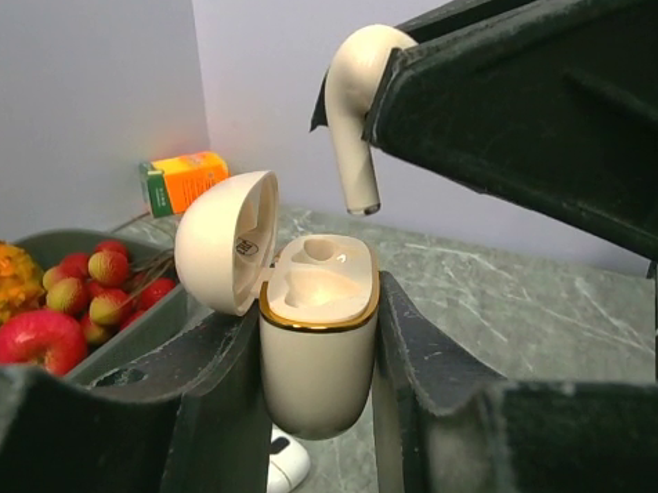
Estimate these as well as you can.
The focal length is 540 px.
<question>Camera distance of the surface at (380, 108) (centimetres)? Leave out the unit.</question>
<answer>8.0</answer>
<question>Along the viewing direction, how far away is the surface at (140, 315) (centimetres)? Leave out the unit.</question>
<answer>54.6</answer>
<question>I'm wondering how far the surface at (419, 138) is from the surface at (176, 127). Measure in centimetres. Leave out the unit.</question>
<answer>86.7</answer>
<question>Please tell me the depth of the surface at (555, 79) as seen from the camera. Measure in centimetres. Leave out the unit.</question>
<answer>8.8</answer>
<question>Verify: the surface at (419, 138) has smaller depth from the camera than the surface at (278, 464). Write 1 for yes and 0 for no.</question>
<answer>1</answer>
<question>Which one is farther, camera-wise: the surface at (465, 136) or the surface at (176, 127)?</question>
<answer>surface at (176, 127)</answer>
